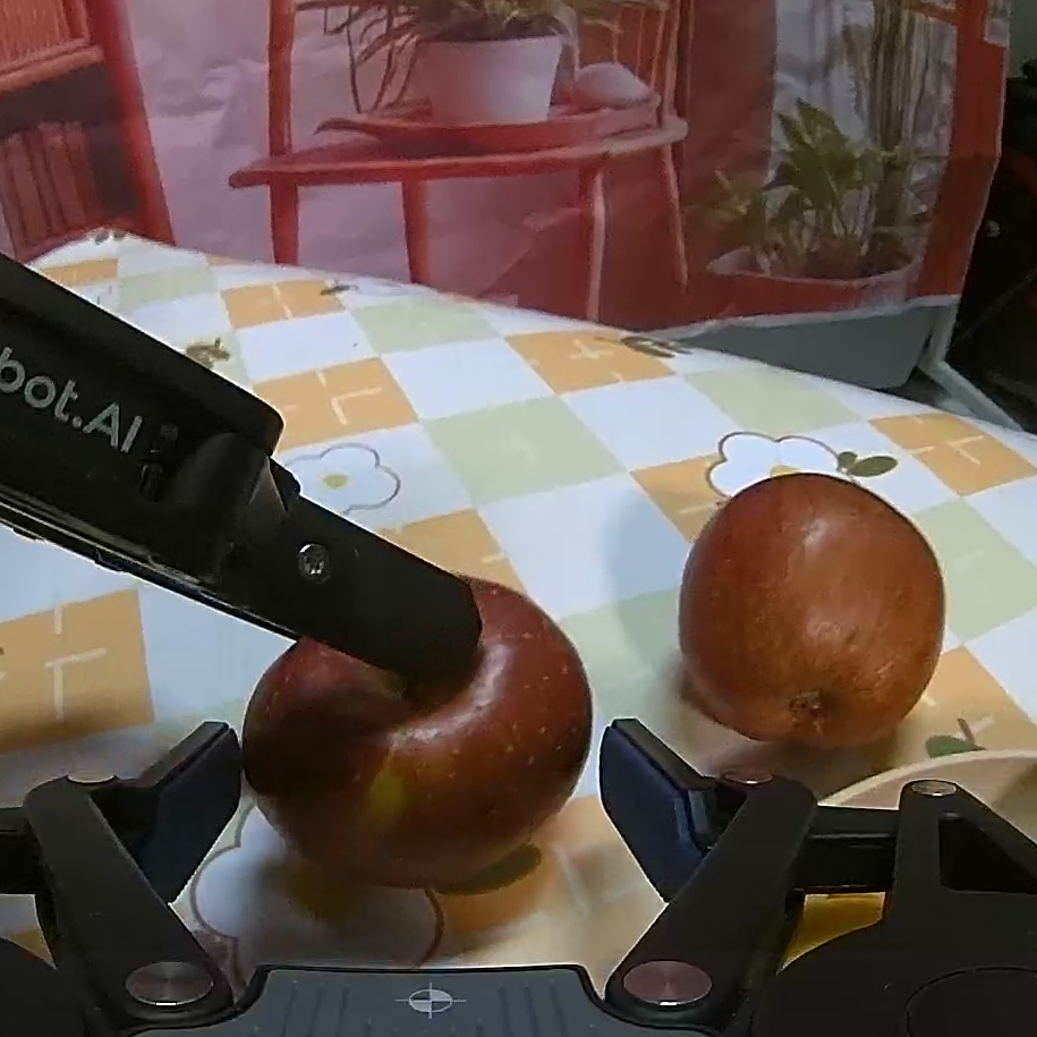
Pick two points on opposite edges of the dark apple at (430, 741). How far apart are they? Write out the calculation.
True size: about 5.8 cm
Opposite edges: (262, 808), (587, 679)
Size in pixels = sqrt((587 - 262)^2 + (808 - 679)^2) = 350 px
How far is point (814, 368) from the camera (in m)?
1.038
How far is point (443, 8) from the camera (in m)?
0.644
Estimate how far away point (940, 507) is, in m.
0.256
